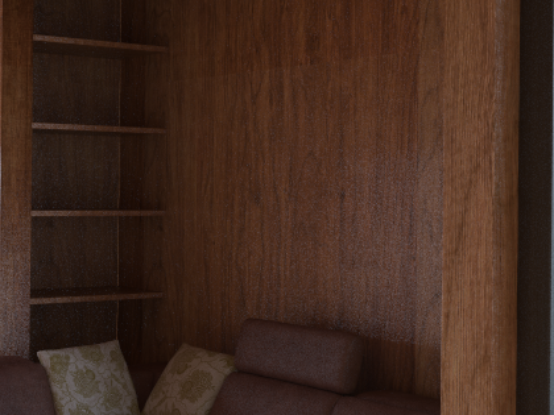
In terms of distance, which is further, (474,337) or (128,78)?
(128,78)

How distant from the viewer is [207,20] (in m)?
5.13

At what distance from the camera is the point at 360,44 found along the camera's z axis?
4377mm

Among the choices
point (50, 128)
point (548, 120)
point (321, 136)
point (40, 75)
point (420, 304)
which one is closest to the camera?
point (548, 120)

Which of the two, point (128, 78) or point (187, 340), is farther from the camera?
point (128, 78)

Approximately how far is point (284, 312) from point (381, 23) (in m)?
1.23

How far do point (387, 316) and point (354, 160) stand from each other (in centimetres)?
60

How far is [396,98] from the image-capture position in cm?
424

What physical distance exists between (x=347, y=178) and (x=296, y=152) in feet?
1.04

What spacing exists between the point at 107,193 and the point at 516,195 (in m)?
4.06

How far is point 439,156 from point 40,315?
7.44 feet

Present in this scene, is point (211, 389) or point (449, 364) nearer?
point (449, 364)

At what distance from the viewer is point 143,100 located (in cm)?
553

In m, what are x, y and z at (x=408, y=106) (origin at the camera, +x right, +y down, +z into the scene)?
(0.46, -0.36, 4.19)

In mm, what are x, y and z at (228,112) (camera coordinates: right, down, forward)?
(-208, -407, 5010)

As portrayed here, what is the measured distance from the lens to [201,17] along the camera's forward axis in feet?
17.0

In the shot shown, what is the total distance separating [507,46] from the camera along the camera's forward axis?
1767mm

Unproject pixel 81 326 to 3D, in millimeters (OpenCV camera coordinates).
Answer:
(-944, 572, 5587)

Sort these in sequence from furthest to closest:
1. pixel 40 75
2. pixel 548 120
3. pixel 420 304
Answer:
pixel 40 75
pixel 420 304
pixel 548 120

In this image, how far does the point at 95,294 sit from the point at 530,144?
144 inches

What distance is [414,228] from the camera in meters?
4.17

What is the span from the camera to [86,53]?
5418 mm

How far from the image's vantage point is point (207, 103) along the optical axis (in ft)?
16.8
